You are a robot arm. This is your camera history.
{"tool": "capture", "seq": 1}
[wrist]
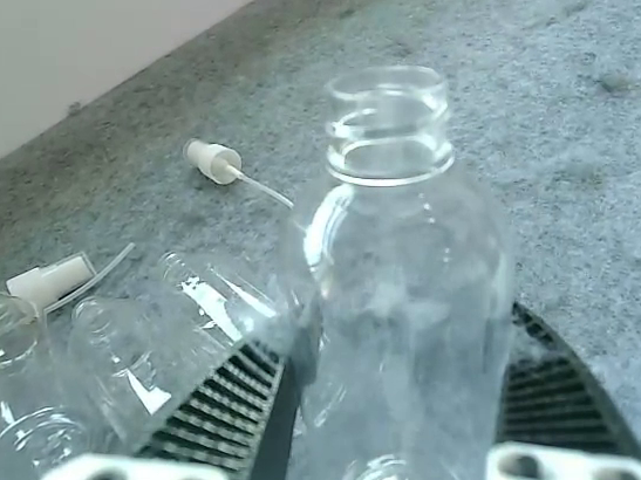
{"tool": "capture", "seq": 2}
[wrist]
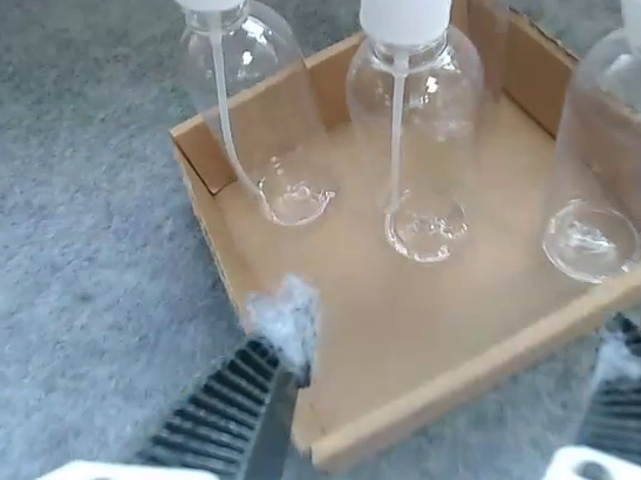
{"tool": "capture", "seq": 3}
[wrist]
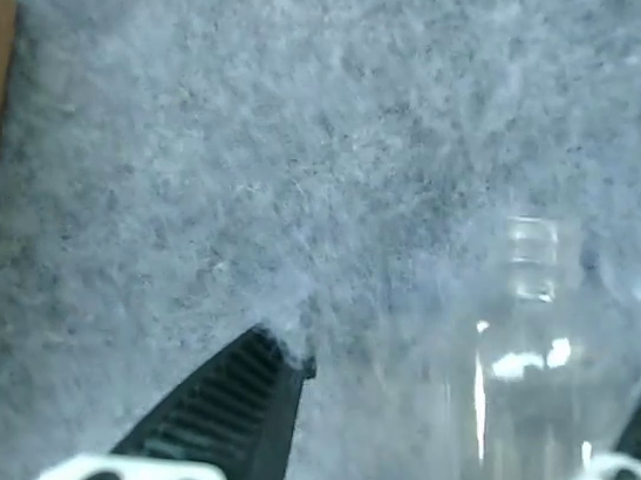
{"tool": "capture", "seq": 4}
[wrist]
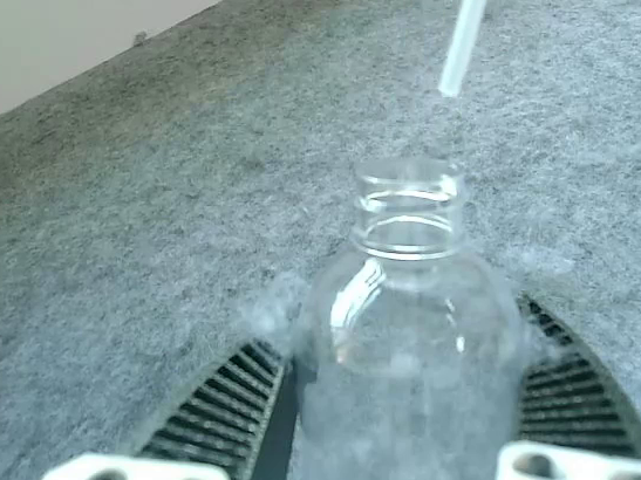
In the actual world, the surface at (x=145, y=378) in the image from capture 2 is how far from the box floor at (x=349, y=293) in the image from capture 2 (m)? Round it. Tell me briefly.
0.09 m
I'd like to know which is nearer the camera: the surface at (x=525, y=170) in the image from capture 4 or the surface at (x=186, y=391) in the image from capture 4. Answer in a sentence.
The surface at (x=186, y=391) in the image from capture 4 is the nearer one.
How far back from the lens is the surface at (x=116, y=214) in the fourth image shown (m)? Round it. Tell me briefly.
Looks like 0.31 m.
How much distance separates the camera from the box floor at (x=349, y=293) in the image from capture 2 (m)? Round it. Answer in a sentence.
The camera is 0.21 m from the box floor at (x=349, y=293) in the image from capture 2.
